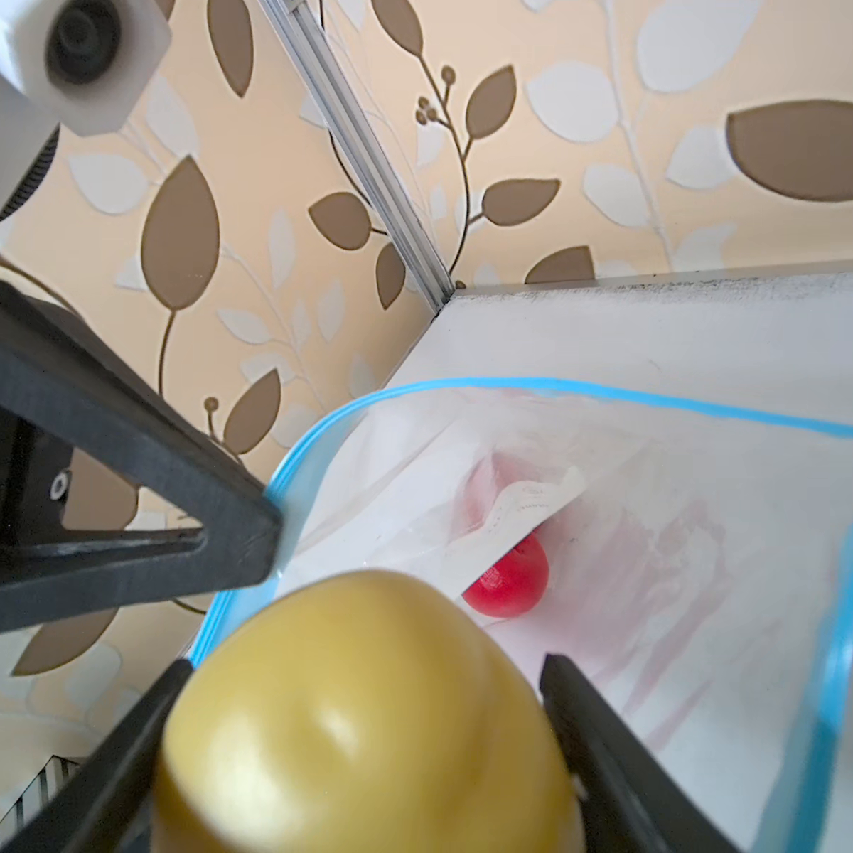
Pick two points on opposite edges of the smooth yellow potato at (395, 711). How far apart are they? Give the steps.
True size ≈ 5.7 cm
Endpoints: (171, 711), (543, 711)
Size in the image = 543 − 171 = 372 px
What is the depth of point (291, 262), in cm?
60.9
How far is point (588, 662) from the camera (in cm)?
29.7
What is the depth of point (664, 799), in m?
0.063
